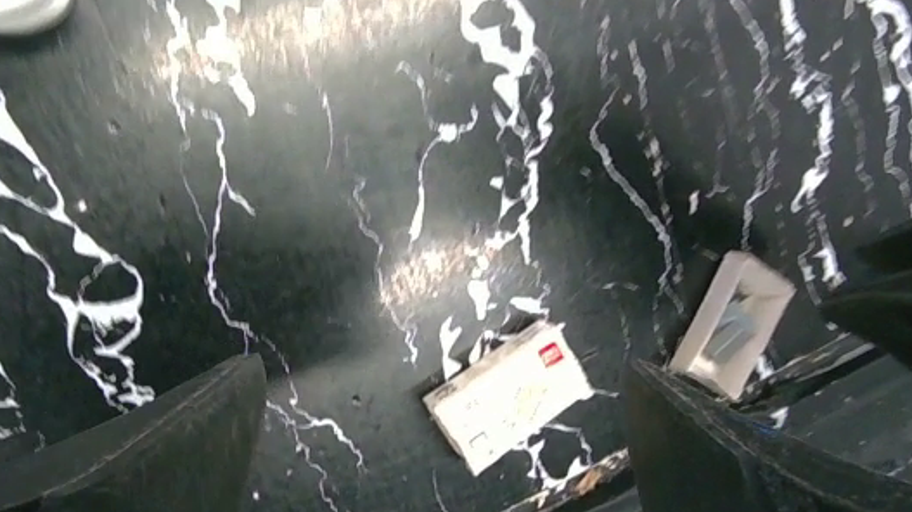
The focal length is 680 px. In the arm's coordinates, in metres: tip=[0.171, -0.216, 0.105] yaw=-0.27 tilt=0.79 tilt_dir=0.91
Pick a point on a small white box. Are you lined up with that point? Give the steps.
Small white box: at (528, 379)
Going straight down, the gripper lands at: (347, 305)
Offset right in the image: about 0.061 m
Offset up in the image: about -0.028 m
Image right, in the arm's axes = (cos(yaw), sin(yaw)) = (cos(-0.27), sin(-0.27)) = (0.964, -0.267)
Image up, in the arm's axes = (-sin(yaw), cos(yaw)) = (0.267, 0.964)
Move = offset right * image right + offset up * image up = 0.061 * (0.964, -0.267) + (-0.028) * (0.267, 0.964) = (0.051, -0.043) m
Goal = tip + move = (0.171, -0.216) + (0.051, -0.043) = (0.222, -0.259) m
Distance to move = sqrt(0.051^2 + (-0.043)^2) = 0.067 m
Lined up (within 0.02 m)? 0.067 >= 0.02, so no
